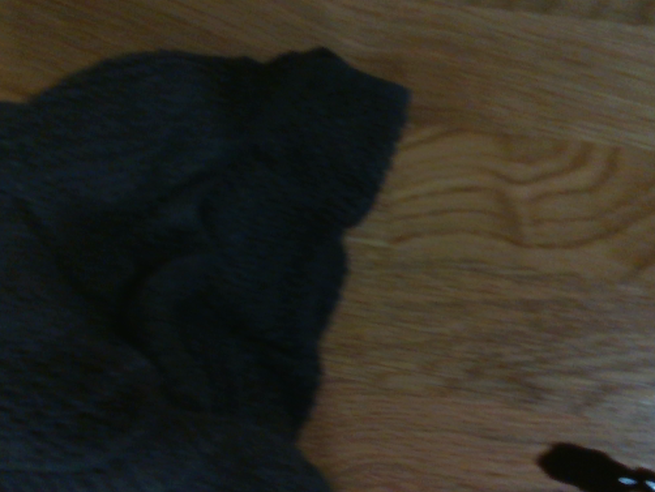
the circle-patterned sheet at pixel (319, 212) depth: No circle-patterned sheet visible.
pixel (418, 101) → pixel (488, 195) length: 45 millimeters.
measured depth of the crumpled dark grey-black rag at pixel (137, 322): 265 millimeters.
